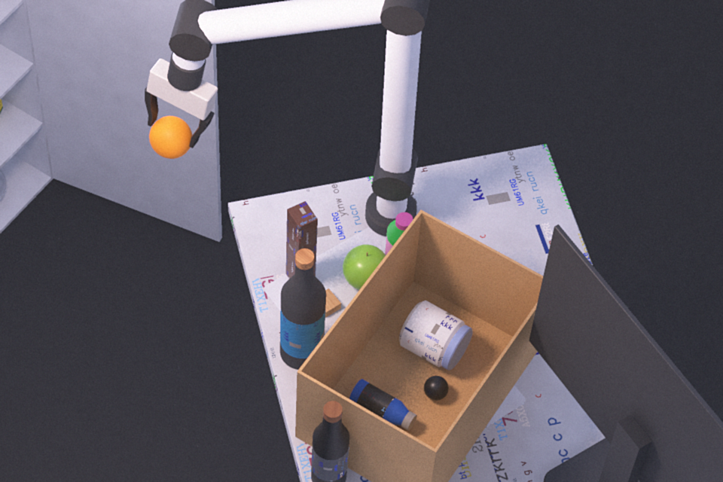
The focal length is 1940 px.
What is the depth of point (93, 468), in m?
4.258
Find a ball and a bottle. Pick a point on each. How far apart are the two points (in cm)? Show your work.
Ball: at (436, 388), depth ≈ 330.1 cm
Bottle: at (301, 312), depth ≈ 320.3 cm
Offset across the image ≈ 26.2 cm
Depth offset = 330.1 − 320.3 = 9.8 cm
Straight-line distance = √(offset across the image² + depth offset²) = √(26.2² + 9.8²) = 28.0 cm
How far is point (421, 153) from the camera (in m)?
4.771
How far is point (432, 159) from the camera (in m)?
4.763
